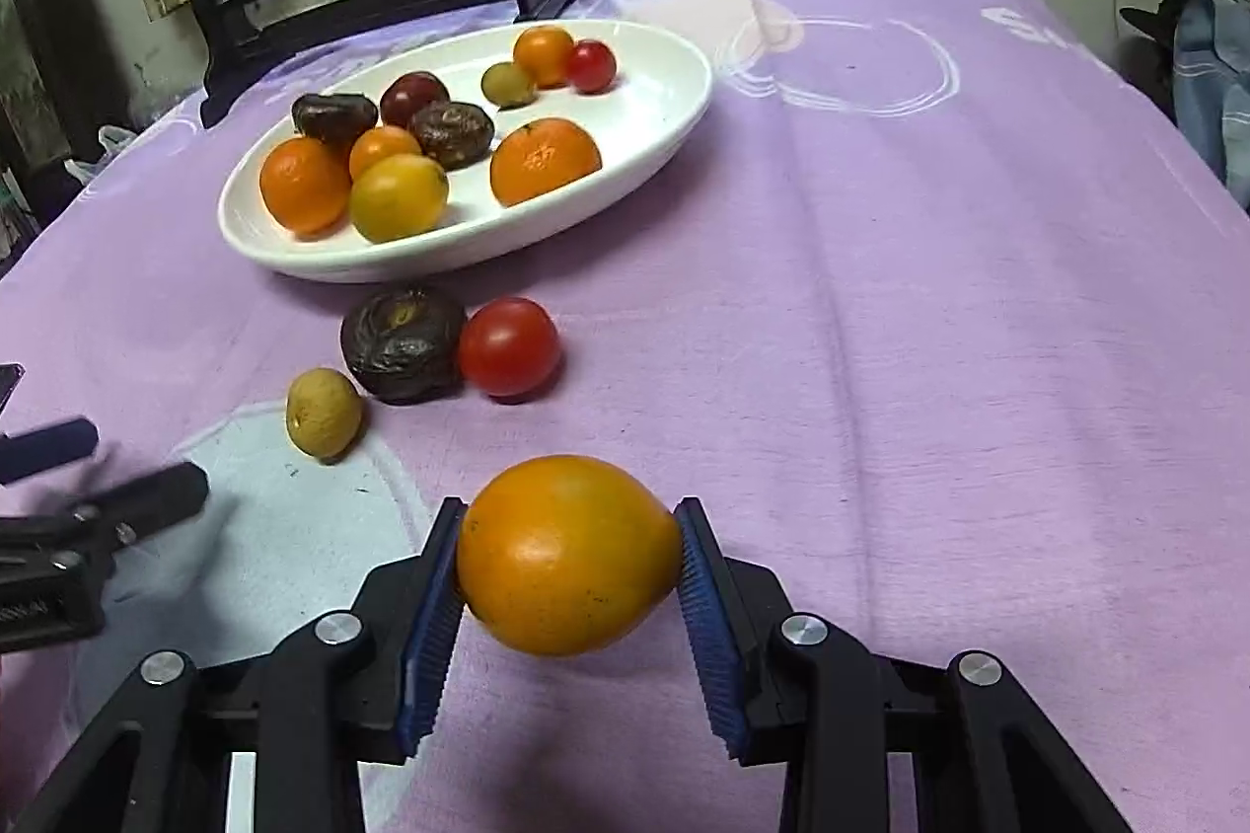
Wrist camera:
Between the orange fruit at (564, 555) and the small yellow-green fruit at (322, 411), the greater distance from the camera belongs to the small yellow-green fruit.
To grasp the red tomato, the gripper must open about 0.032 metres.
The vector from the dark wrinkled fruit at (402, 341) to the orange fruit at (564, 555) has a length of 0.111 metres.
